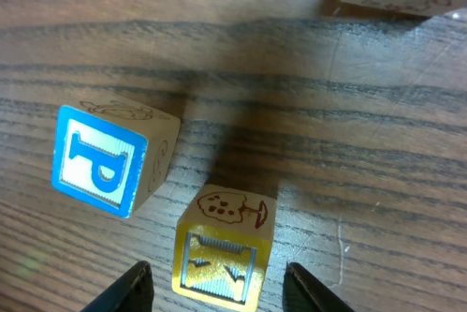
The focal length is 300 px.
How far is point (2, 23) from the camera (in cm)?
11.9
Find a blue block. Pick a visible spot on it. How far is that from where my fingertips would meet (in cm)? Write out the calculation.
Where the fingertips would meet: at (215, 279), depth ≈ 9.5 cm
Blue block: at (99, 149), depth ≈ 9.3 cm
Forward = object depth − fingertip depth = 9.3 − 9.5 = -0.2 cm
Right of the fingertips ≈ -3.5 cm
Down from the fingertips ≈ -4.0 cm
Straight-line distance = √(forward² + right² + down²) = √((-0.2)² + (-3.5)² + (-4.0)²) = 5.3 cm
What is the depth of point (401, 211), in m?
0.108
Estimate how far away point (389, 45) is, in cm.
9.3
